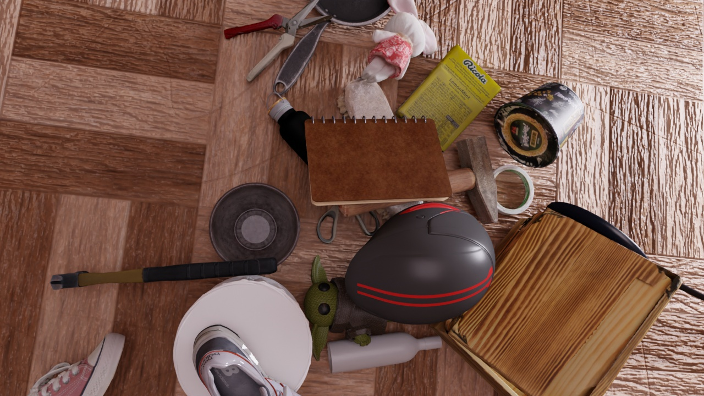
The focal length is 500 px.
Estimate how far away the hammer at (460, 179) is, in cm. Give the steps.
Edges: (339, 206), (496, 205)
Physical span across the line of sight ≈ 26.9 cm
Span in the image = √((496 − 339)² + (206 − 205)²) = 157 px
Depth = focal length × physical span ÷ span in the image = 500 × 26.9 ÷ 157 = 85.7 cm
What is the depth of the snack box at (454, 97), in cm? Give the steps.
Edges: (461, 48), (399, 116)
Physical span across the line of sight ≈ 17.3 cm
Span in the image = √((461 − 399)² + (116 − 48)²) = 92 px
Depth = focal length × physical span ÷ span in the image = 500 × 17.3 ÷ 92 = 94.0 cm
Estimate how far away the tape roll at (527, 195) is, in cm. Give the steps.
Edges: (512, 164), (512, 215)
Physical span across the line of sight ≈ 9.6 cm
Span in the image = 215 − 164 = 51 px
Depth = focal length × physical span ÷ span in the image = 500 × 9.6 ÷ 51 = 94.1 cm
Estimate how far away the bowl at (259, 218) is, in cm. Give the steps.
Edges: (209, 223), (299, 223)
Physical span across the line of sight ≈ 15.1 cm
Span in the image = 299 − 209 = 90 px
Depth = focal length × physical span ÷ span in the image = 500 × 15.1 ÷ 90 = 83.9 cm
